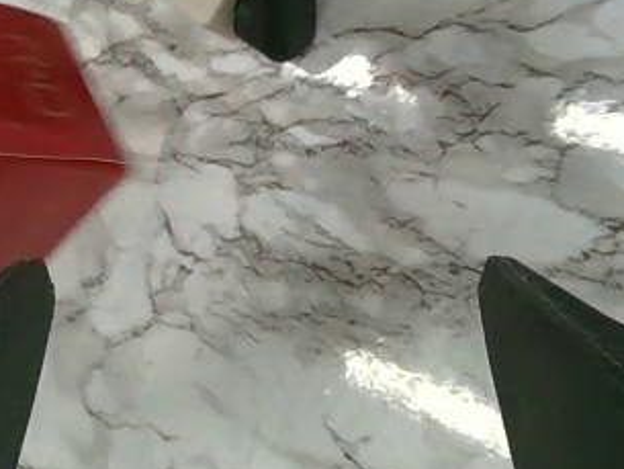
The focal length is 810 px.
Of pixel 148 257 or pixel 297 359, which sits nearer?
pixel 297 359

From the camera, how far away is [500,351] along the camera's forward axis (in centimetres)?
14.0

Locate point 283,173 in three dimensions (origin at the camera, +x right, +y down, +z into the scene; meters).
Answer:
(-0.012, -0.025, 0.319)

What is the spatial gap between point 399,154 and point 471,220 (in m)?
0.036

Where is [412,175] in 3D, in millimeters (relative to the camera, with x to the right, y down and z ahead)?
(36, -22, 292)

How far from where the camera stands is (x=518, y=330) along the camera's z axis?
127 mm

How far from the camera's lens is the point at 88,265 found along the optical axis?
1.219ft

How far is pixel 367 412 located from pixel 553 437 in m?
0.194

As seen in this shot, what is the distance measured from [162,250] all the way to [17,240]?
0.535 feet

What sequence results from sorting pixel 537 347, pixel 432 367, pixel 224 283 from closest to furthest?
pixel 537 347 < pixel 432 367 < pixel 224 283

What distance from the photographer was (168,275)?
34.8cm

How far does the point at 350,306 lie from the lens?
1.000 ft

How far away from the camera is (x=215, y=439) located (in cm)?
33.6

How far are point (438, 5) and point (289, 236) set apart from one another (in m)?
0.105

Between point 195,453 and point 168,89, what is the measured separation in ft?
0.510

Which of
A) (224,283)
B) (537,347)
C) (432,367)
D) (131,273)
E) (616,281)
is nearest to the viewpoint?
(537,347)

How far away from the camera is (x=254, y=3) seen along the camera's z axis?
0.286 m

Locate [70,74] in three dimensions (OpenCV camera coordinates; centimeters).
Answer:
(-5.7, -3.8, 18.6)

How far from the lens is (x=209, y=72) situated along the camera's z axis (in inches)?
13.29

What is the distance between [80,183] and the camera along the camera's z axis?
178 millimetres

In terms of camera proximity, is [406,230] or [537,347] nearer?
[537,347]

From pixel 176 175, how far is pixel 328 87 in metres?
0.081
